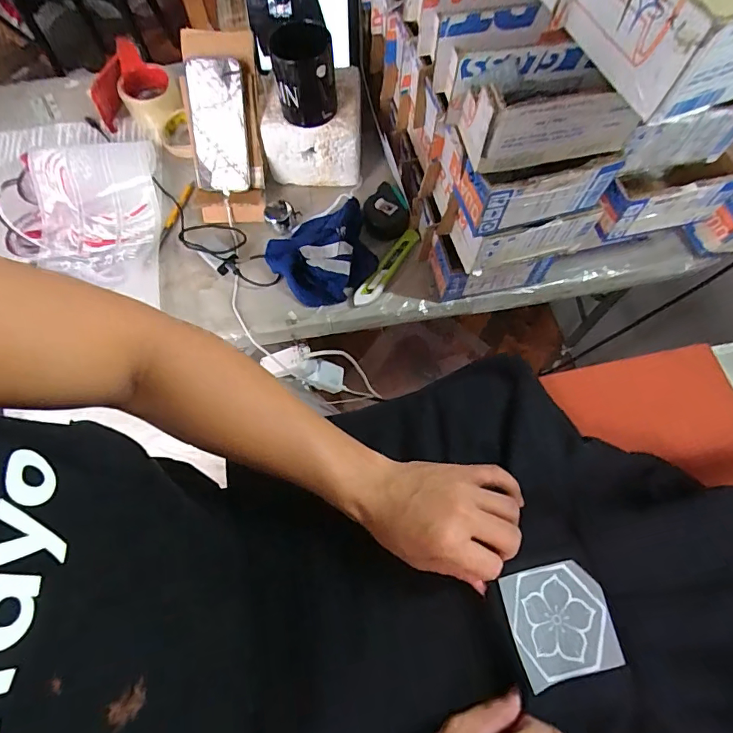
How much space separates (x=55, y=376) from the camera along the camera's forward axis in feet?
0.813

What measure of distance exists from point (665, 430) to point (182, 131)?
2.915 feet

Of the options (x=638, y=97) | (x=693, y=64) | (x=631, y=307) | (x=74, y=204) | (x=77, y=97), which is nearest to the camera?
(x=693, y=64)

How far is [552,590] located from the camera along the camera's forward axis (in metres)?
0.377

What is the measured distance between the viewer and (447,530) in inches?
13.07

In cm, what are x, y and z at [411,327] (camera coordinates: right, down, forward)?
(15.1, -12.9, 151.7)

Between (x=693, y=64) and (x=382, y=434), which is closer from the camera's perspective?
(x=693, y=64)

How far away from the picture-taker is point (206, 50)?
663mm

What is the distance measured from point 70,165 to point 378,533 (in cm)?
76.1

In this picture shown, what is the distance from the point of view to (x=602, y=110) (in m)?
0.394

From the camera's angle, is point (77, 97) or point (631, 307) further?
point (631, 307)

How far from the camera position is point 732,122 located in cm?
49.9

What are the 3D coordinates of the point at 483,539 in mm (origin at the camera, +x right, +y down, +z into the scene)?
(89, 132, 344)

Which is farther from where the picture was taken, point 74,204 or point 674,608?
point 74,204

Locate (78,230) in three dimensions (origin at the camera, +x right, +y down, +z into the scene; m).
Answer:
(-0.471, -0.222, 0.739)

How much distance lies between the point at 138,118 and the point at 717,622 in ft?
3.477

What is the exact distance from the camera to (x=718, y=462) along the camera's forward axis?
0.438m

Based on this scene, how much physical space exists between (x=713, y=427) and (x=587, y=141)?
1.009 ft

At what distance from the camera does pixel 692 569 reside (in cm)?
37.3

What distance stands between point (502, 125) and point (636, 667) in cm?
45.5

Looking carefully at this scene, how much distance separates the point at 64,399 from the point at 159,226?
52.5 centimetres

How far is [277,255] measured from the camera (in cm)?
69.1

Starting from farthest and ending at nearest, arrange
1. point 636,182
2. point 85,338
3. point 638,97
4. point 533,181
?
1. point 636,182
2. point 533,181
3. point 638,97
4. point 85,338
